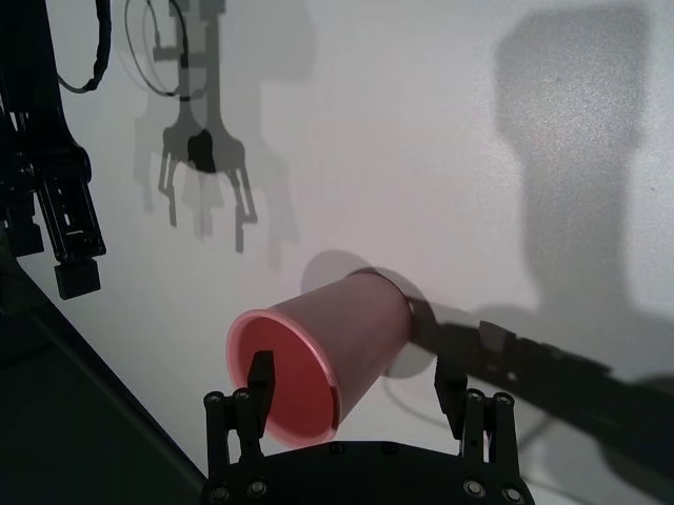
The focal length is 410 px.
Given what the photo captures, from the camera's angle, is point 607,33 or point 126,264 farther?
point 126,264

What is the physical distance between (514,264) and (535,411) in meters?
0.075

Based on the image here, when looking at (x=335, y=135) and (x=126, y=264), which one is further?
(x=126, y=264)

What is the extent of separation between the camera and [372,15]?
0.200m

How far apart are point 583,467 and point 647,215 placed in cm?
12.3

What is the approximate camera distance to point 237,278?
0.318 m

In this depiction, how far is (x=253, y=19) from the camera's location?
0.245 meters

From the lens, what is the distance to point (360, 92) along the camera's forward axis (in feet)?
0.703

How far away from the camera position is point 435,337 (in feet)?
0.738

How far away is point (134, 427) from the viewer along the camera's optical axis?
1.047 meters

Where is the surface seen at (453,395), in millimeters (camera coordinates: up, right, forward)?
(-54, 45, 154)

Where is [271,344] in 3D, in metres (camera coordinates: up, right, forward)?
(-0.049, -0.033, 0.216)

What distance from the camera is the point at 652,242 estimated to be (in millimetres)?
156

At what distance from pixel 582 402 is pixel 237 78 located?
26.4 centimetres

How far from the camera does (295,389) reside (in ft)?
0.699

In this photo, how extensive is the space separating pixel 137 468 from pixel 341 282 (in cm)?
98.4

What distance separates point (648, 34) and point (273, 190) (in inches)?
7.88

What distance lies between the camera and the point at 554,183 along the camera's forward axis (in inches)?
6.74

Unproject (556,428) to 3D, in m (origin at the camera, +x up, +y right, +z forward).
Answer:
(-0.085, 0.107, 0.197)

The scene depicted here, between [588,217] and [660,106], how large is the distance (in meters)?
0.045

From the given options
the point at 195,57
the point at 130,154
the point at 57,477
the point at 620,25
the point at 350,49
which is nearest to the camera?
the point at 620,25

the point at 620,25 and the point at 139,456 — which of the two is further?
the point at 139,456

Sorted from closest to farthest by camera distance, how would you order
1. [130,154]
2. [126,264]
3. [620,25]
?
[620,25]
[130,154]
[126,264]
